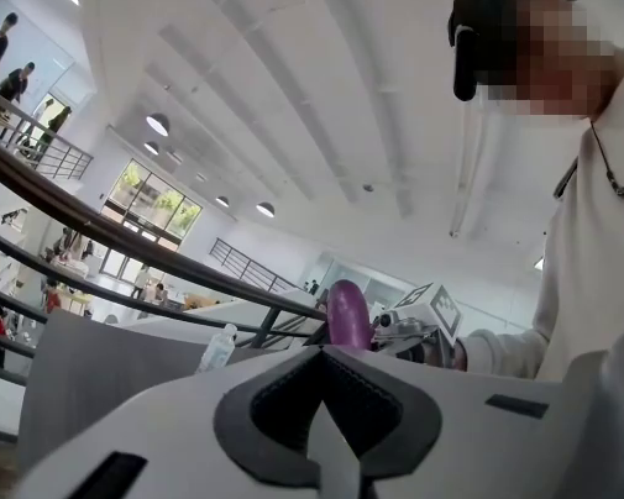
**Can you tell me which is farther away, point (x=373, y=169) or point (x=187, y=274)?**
Point (x=373, y=169)

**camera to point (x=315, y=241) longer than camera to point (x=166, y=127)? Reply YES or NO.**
YES

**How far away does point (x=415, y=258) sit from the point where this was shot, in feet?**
11.9 feet

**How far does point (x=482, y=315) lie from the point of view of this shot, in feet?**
8.3 feet

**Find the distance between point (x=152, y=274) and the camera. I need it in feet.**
18.2 feet

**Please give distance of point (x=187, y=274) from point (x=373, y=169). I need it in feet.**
11.8 feet

